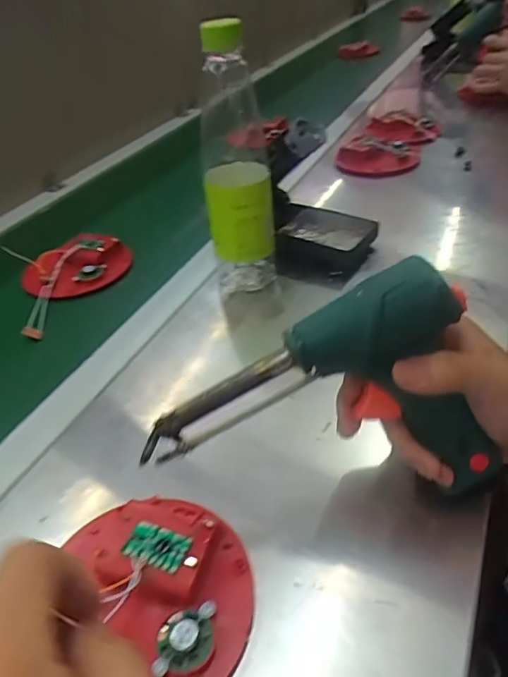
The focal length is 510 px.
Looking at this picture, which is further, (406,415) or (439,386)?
(406,415)

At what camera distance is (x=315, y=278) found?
549 millimetres

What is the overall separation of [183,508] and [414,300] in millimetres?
179

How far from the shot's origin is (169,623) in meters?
0.260

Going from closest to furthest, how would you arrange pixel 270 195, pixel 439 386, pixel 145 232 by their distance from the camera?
pixel 439 386 < pixel 270 195 < pixel 145 232

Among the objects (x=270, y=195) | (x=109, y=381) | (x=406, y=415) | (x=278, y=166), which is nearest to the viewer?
(x=406, y=415)

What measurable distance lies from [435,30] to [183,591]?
5.209 ft

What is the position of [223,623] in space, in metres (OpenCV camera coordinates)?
(-0.016, 0.147, 0.263)

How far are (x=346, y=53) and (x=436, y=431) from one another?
1.605 metres

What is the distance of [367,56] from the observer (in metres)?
1.641

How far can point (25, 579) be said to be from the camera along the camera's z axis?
0.535 feet

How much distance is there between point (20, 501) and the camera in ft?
1.146

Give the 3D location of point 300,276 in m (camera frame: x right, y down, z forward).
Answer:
(0.051, -0.069, 0.559)

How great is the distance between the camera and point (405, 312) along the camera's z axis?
0.263 meters

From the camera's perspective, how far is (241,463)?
1.316 feet

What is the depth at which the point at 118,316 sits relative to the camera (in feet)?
1.894

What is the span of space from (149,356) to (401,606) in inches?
11.34

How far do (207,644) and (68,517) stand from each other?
0.422 feet

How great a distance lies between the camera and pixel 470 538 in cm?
32.9

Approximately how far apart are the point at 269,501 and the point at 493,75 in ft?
3.050

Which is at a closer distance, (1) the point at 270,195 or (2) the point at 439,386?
(2) the point at 439,386

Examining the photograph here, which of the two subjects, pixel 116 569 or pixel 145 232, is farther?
pixel 145 232

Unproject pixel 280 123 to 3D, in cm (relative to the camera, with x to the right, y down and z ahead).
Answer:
(4.9, -39.7, 93.7)
